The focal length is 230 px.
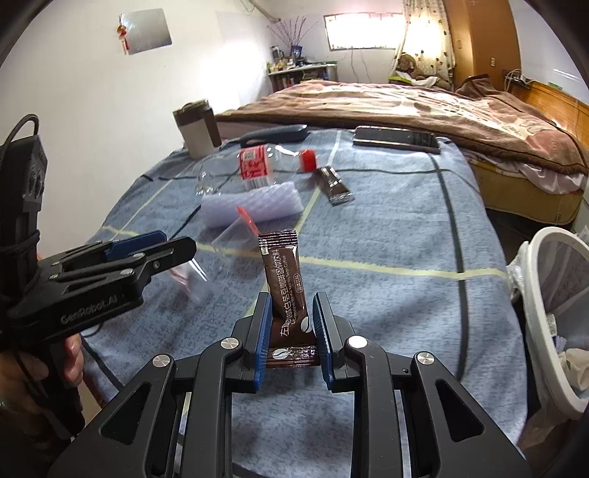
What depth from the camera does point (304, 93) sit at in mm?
1146

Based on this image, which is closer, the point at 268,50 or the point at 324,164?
the point at 324,164

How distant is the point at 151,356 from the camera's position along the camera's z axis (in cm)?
14.5

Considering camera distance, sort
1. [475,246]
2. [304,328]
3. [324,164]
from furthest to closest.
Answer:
[324,164]
[475,246]
[304,328]

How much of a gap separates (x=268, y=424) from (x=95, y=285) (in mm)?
116

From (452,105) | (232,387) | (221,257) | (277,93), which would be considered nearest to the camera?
(232,387)

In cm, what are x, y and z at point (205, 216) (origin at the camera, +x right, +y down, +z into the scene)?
(-9.2, -3.1, 23.9)

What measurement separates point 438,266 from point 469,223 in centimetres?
6.9

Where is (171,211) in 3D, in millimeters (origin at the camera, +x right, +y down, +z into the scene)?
(-178, -50, 313)

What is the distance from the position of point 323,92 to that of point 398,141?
1083 mm

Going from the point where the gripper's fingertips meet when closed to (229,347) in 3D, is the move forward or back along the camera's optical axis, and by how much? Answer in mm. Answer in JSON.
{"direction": "back", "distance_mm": 55}

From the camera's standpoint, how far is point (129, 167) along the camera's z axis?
107.9cm

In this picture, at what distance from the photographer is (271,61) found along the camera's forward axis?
207.1cm

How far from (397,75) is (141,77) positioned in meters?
2.44

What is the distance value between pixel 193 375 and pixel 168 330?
0.406ft

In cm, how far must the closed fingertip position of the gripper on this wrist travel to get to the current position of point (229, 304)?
6.7

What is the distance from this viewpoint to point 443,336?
11.5 centimetres

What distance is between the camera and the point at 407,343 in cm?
12.1

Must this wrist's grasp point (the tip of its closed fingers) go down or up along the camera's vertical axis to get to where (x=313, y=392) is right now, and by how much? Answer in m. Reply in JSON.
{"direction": "down", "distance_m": 0.050}

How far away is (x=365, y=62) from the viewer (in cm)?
192.6

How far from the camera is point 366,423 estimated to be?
0.138 ft

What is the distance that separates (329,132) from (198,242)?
12.59 inches

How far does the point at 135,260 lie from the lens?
0.11m

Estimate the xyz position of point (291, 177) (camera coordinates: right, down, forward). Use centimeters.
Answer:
(0.4, -9.3, 30.7)

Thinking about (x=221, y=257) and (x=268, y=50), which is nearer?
(x=221, y=257)

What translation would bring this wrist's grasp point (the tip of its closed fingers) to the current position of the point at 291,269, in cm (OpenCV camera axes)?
(0.1, -2.2, 0.5)

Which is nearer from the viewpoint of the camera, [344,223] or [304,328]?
[304,328]
